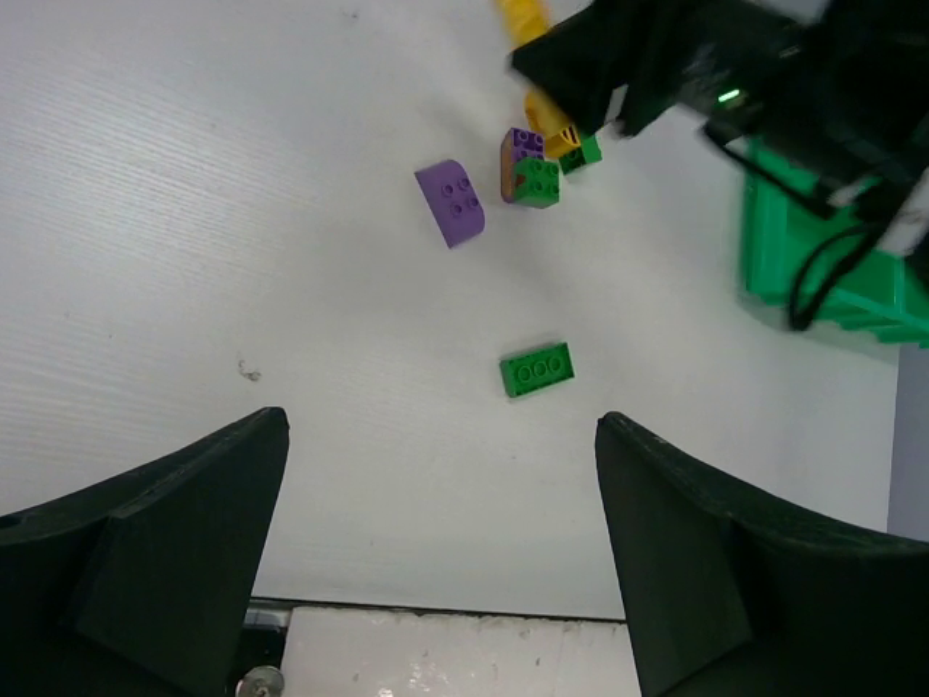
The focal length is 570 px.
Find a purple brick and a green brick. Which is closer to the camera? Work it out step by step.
Purple brick: pixel (446, 188), depth: about 41.9 cm
Green brick: pixel (546, 366), depth: about 46.5 cm
Comparison: 41.9 < 46.5
Closer: purple brick
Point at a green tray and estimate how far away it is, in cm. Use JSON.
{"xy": [878, 298], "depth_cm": 62.1}
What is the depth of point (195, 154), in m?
0.357
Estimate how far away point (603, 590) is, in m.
0.495
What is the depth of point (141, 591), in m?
0.083
